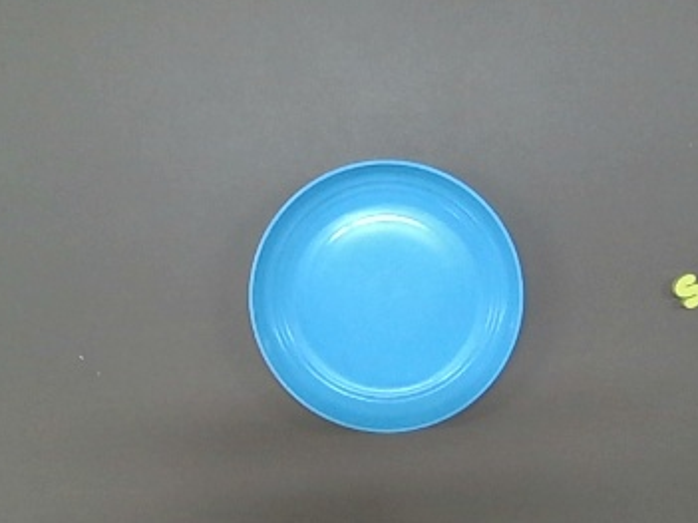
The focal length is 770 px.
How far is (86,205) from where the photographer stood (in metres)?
0.582

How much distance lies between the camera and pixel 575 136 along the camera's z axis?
0.565 m

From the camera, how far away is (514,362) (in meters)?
0.574

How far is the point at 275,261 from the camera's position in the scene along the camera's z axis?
1.840 ft

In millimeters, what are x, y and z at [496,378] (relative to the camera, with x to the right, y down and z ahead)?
(111, 89, 575)

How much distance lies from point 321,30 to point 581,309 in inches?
11.00

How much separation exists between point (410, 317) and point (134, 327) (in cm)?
20.9

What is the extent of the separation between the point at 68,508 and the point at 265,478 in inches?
6.21

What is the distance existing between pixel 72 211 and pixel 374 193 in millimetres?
227

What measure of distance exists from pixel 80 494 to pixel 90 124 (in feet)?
0.929

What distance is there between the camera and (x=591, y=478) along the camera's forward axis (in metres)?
0.574

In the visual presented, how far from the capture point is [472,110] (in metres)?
0.568

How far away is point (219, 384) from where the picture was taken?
58.4 cm

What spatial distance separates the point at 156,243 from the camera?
1.908ft

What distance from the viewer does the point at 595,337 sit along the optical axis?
0.571 meters

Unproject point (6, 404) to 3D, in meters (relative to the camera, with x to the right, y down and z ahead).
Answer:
(-0.264, 0.111, 0.592)

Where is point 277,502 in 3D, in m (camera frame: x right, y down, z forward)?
(-0.055, 0.186, 0.586)

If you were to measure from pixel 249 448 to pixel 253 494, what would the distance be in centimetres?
3.6
